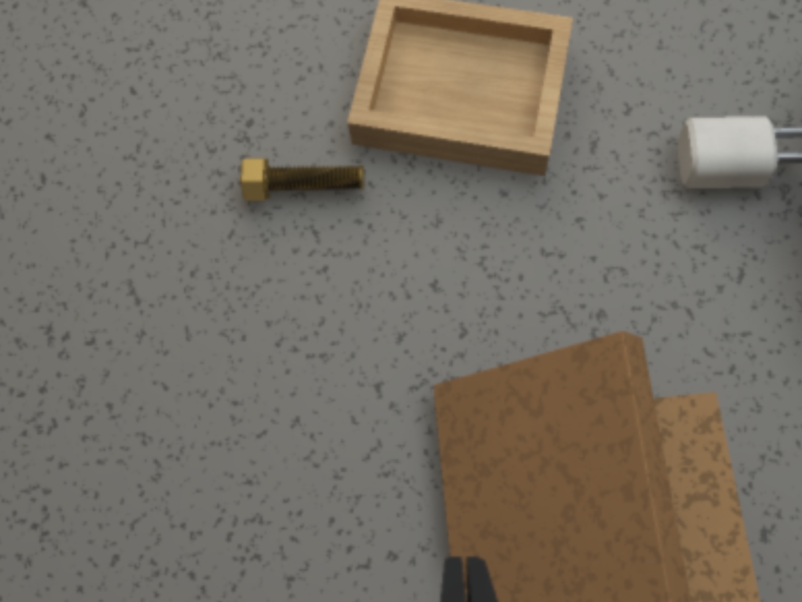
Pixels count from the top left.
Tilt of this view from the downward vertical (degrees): 19
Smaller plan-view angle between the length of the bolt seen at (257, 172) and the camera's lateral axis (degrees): 0
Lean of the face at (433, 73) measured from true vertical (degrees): 90
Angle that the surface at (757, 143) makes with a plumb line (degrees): 88
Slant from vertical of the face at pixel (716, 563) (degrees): 90
